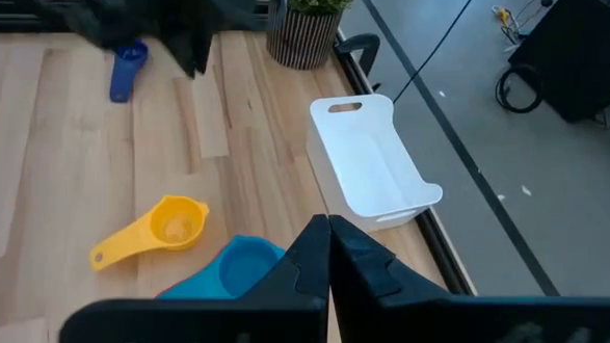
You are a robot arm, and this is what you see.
Q1. The surface at (x=154, y=6) or the surface at (x=605, y=174): which one is nearer the camera?
A1. The surface at (x=154, y=6).

Q2. Camera distance of the surface at (x=286, y=53) (millimetres)?
A2. Roughly 626 mm.

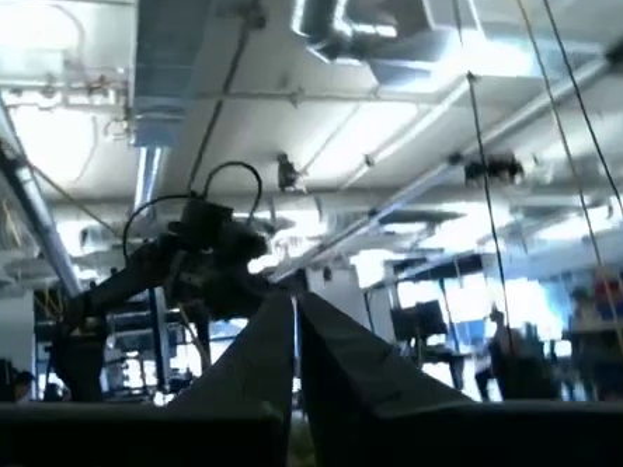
Q3. The surface at (x=575, y=133) or the surface at (x=62, y=65): which one is nearer the camera?
A3. The surface at (x=62, y=65).

Q4. Camera distance of the surface at (x=497, y=122) (millimetres)?
A4. Roughly 3908 mm.

